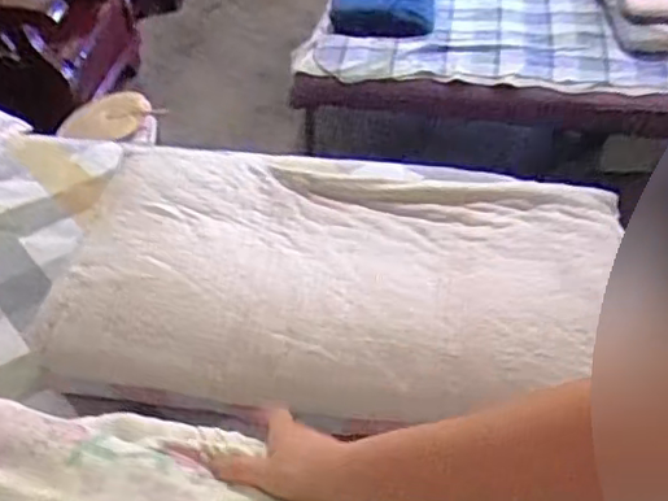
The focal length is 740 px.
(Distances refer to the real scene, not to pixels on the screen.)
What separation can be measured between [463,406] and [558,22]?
1668 millimetres

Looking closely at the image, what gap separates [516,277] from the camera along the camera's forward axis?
1131 millimetres

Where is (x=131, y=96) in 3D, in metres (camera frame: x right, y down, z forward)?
(-0.628, -0.472, 2.300)

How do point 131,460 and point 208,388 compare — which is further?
point 208,388

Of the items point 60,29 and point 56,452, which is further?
point 60,29

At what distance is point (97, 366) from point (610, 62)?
174.5 centimetres

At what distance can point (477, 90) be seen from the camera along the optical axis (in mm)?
2162

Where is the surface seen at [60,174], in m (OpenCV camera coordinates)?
(-0.603, -0.166, 1.610)

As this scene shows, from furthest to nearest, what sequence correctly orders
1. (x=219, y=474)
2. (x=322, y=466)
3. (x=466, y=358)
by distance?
(x=466, y=358), (x=219, y=474), (x=322, y=466)

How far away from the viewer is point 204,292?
109.9 cm

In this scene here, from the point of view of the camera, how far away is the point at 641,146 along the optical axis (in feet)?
7.823

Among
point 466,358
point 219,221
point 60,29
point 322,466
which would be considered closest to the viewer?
point 322,466

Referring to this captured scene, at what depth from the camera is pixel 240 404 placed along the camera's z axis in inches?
41.34

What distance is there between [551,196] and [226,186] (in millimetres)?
545

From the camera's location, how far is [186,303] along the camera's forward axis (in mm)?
1082

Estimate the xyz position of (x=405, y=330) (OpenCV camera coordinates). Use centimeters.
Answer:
(9.9, 11.4, 106.0)

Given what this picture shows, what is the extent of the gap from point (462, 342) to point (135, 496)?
60.2 cm

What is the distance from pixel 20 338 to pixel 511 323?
0.814 m

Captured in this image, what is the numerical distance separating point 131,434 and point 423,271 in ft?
2.073

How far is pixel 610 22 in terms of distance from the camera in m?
2.263

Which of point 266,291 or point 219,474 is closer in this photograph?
point 219,474

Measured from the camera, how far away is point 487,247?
1.176 meters

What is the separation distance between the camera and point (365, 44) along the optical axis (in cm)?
227.0
